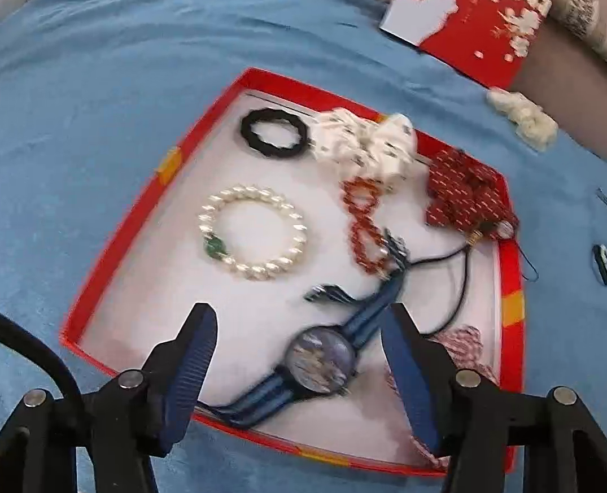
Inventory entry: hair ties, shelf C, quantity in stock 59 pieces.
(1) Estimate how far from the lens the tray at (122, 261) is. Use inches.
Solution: 7.1 inches.
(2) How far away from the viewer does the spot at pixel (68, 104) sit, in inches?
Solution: 9.1 inches.
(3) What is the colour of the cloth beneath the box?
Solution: The cloth beneath the box is blue.
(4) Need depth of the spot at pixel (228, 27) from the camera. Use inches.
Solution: 13.7 inches.
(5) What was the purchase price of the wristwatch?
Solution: The photo cannot show that.
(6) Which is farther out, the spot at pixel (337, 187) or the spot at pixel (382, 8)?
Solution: The spot at pixel (382, 8).
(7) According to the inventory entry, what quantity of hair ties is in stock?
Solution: 59 pieces
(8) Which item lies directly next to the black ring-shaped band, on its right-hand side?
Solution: A white fabric scrunchie lies directly to the right of the black band.
